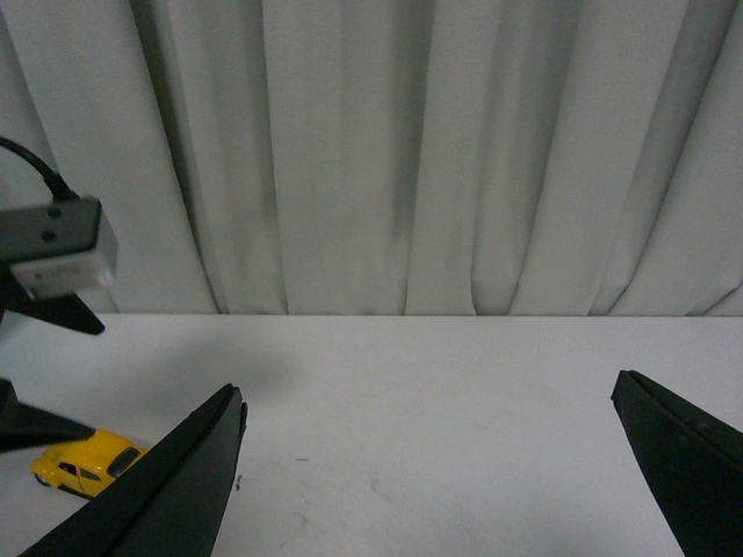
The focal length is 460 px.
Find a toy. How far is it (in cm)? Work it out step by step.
Pixel: (81, 465)
Edges: (53, 488), (116, 434)
Size in the image = √((116 − 53)² + (488 − 434)²) = 83 px
True size ≈ 6.5 cm
Depth = focal length × true size / size in the image = 460 × 6.5 / 83 = 36.0 cm
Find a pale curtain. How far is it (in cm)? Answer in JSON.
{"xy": [383, 152], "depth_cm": 46.1}
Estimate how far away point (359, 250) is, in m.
0.528
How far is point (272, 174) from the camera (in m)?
0.490
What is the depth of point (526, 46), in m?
0.413
